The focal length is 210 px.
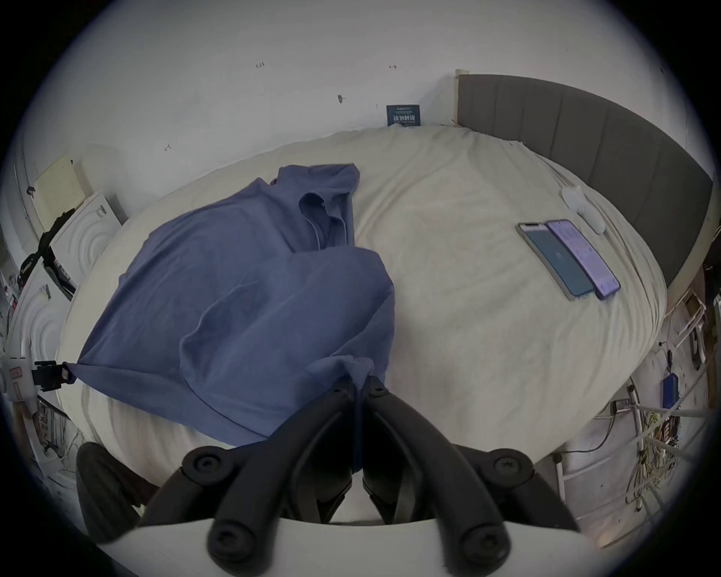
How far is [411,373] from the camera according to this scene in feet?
0.517

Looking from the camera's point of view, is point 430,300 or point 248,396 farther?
point 430,300

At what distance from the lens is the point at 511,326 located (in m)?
0.168

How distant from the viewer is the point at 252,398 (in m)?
0.142

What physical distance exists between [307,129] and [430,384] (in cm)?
114.1

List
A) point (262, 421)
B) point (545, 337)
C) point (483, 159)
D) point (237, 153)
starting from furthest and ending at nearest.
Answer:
point (237, 153), point (483, 159), point (545, 337), point (262, 421)

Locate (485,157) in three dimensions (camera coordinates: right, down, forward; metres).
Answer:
(0.317, -0.333, 0.414)

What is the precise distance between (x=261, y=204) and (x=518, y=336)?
1.259 ft

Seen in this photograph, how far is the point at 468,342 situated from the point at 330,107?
1122mm

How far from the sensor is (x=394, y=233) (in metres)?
0.265

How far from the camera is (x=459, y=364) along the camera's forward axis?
0.510ft

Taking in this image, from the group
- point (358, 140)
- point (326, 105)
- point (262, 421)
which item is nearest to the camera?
point (262, 421)

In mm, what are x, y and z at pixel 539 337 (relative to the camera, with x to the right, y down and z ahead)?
(173, 47, 155)

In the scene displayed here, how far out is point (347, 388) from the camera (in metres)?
0.095

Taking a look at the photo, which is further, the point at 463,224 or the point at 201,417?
the point at 463,224

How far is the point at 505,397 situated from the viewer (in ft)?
0.430

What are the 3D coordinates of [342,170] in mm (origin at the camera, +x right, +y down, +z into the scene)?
(-35, -222, 360)

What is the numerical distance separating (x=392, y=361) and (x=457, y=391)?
57 mm

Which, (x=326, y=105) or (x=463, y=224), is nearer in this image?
(x=463, y=224)

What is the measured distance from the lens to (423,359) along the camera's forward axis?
16.3 centimetres

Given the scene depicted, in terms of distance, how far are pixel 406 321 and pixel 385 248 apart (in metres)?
0.099

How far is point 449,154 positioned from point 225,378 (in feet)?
1.957

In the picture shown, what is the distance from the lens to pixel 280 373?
147 millimetres
